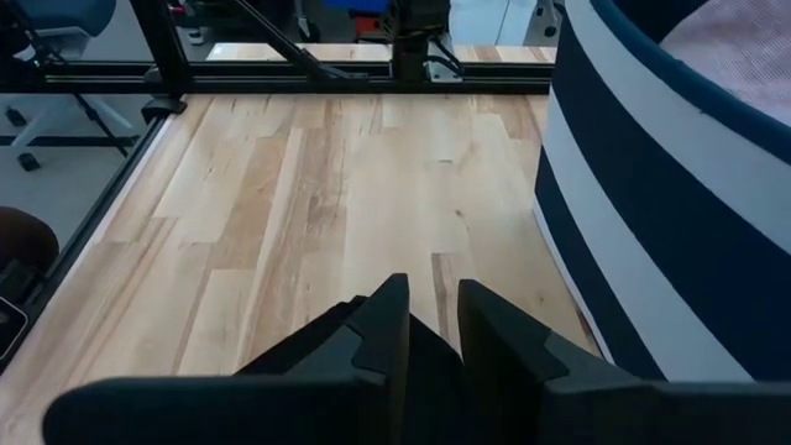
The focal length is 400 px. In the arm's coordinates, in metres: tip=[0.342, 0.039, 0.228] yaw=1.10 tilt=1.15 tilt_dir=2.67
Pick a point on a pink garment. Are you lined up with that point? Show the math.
Pink garment: pixel (729, 41)
Where the gripper would land, going straight down: below the picture
Gap right in the picture ≈ 0.181 m
Gap up in the picture ≈ 0.174 m
Picture right, in the arm's axes = (cos(yaw), sin(yaw)) = (cos(1.10), sin(1.10)) = (0.454, 0.891)
Picture up, in the arm's axes = (-sin(yaw), cos(yaw)) = (-0.891, 0.454)
Move = gap right · picture right + gap up · picture up = 0.181 · (0.454, 0.891) + 0.174 · (-0.891, 0.454) = (-0.073, 0.240) m
Goal = tip + move = (0.342, 0.039) + (-0.073, 0.240) = (0.269, 0.279) m
Distance to move = √((-0.073)² + 0.240²) = 0.251 m
Lined up (within 0.02 m)? 0.251 ≥ 0.02, so no
